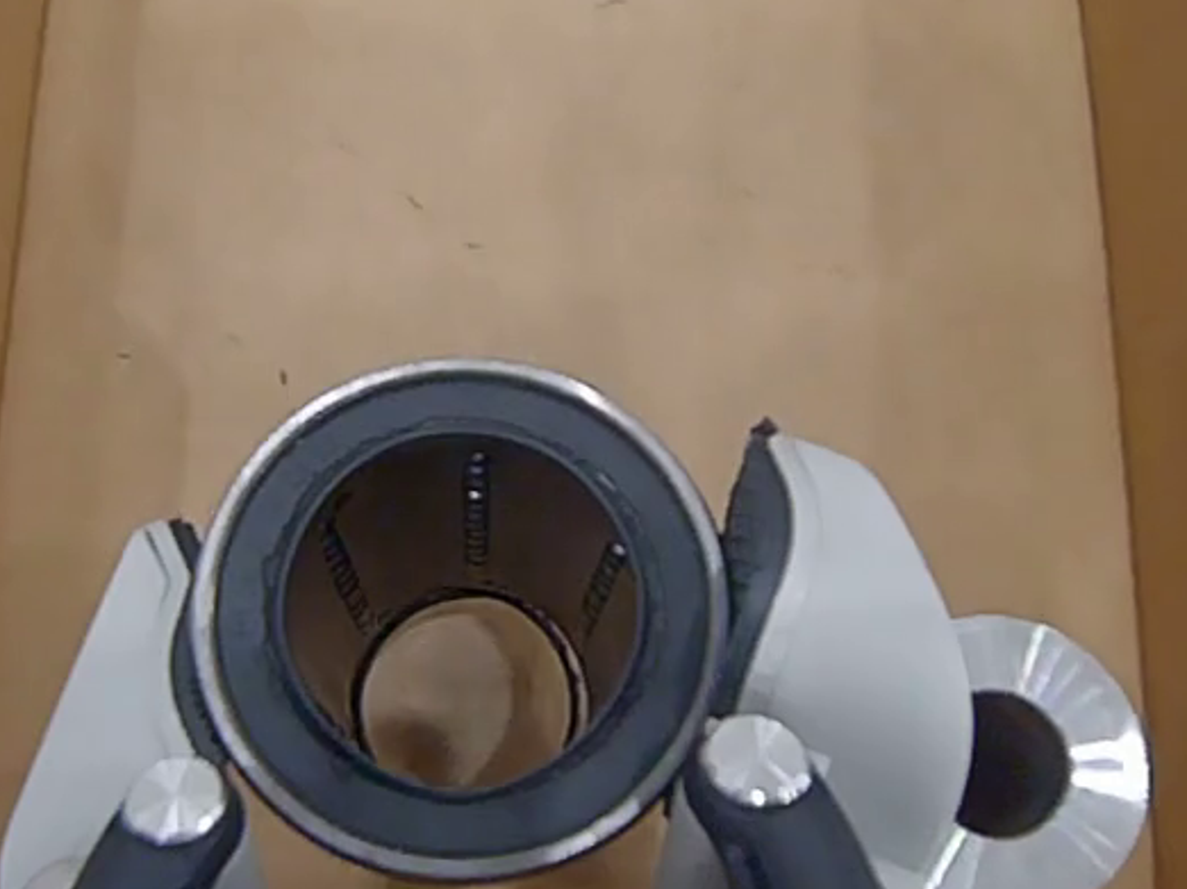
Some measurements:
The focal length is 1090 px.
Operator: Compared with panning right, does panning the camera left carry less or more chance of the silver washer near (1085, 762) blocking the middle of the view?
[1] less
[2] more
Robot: 1
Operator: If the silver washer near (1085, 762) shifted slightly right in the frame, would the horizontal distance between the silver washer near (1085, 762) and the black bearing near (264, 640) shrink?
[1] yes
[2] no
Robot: 2
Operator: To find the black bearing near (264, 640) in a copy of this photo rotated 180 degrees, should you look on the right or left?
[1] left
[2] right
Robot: 2
